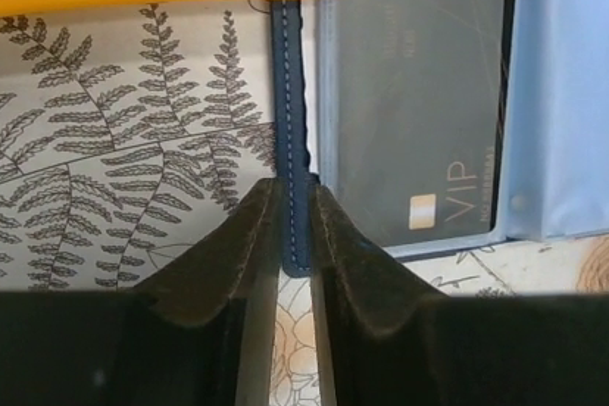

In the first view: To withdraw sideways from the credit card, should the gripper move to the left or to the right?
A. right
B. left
B. left
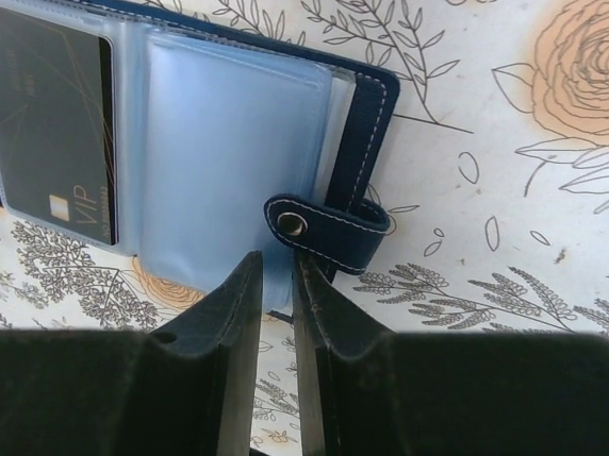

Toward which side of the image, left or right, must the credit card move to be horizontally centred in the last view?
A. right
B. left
A. right
